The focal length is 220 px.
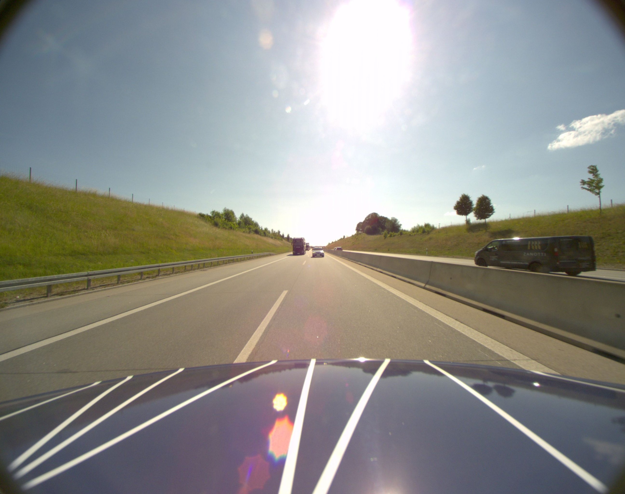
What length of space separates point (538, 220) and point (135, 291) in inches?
1589

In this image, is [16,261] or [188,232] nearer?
[16,261]

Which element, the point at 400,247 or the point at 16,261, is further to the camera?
the point at 400,247

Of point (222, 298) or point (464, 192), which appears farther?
point (464, 192)

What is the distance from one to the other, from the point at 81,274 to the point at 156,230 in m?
15.0

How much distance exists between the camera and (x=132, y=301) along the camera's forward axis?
7.51 meters

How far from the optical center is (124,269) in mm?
12604

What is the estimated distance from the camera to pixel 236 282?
11.1m

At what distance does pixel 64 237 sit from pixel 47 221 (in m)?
2.51

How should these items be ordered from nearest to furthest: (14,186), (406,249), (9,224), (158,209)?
1. (9,224)
2. (14,186)
3. (158,209)
4. (406,249)

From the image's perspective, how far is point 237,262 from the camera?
25707 millimetres

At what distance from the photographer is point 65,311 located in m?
6.54

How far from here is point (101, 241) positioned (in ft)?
45.5

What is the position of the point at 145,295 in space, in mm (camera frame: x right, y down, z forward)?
(-6489, 1774, 8483)

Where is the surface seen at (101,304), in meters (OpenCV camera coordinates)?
(-6.94, 1.80, 7.19)

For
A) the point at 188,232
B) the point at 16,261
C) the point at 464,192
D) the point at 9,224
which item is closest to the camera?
the point at 16,261

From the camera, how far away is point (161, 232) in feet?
76.8

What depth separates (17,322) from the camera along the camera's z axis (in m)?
5.65

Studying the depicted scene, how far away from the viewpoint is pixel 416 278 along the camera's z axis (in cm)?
869

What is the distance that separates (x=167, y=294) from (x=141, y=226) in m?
18.8

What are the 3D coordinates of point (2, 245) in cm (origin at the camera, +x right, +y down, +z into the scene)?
(-1324, -17, 934)

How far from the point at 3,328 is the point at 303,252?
41.9 meters

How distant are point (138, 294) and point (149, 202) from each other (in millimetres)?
32710
